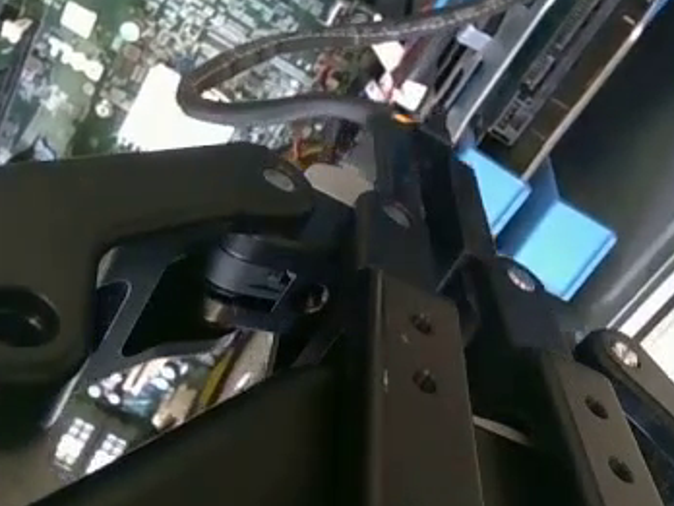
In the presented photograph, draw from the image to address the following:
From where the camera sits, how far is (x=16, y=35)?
33.5cm

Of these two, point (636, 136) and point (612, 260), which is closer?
point (612, 260)

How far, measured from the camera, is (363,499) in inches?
2.72

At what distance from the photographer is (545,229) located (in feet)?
0.71

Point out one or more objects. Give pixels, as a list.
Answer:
- black disk wire (283, 107)

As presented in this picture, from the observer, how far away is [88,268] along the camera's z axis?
0.266ft

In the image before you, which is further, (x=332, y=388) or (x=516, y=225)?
(x=516, y=225)

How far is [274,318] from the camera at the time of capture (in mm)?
113

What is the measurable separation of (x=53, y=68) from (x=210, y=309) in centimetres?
29.0

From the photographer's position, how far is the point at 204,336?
0.356ft

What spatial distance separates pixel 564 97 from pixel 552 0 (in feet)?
0.08

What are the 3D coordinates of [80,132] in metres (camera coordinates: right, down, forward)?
(-0.123, -0.058, 0.373)

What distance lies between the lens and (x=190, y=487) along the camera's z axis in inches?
2.79

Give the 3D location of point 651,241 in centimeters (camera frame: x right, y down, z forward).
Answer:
(9.4, -0.3, 22.2)

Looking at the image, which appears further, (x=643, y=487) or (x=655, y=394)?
(x=655, y=394)

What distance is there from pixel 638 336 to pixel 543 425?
0.444 ft

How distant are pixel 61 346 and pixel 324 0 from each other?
27.9 cm

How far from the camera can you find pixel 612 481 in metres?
0.08
